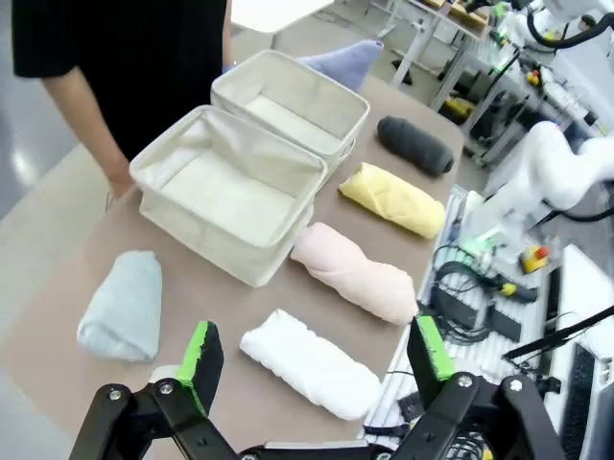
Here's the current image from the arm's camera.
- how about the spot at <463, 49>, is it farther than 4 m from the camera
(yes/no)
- No.
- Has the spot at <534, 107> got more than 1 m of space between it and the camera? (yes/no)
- Yes.
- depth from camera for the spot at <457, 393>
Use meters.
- About 0.09 m.
